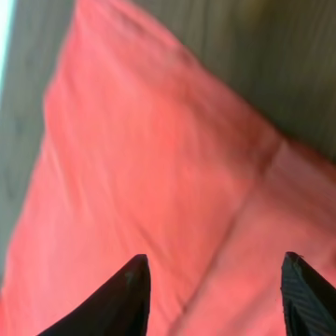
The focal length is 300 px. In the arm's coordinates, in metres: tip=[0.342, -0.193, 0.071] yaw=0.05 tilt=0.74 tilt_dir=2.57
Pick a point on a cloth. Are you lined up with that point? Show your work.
Cloth: at (160, 187)
Going straight down, the gripper lands at: (306, 230)
Gap right in the image ~ -0.109 m
Gap up in the image ~ 0.016 m
Image right, in the arm's axes = (cos(yaw), sin(yaw)) = (cos(0.05), sin(0.05)) = (0.999, 0.050)
Image up, in the arm's axes = (-sin(yaw), cos(yaw)) = (-0.050, 0.999)
Move = gap right * image right + gap up * image up = -0.109 * (0.999, 0.050) + 0.016 * (-0.050, 0.999) = (-0.110, 0.011) m
Goal = tip + move = (0.342, -0.193) + (-0.110, 0.011) = (0.232, -0.182) m
Distance to move = sqrt((-0.110)**2 + 0.011**2) = 0.111 m
Lined up (within 0.02 m)? 0.111 >= 0.02, so no
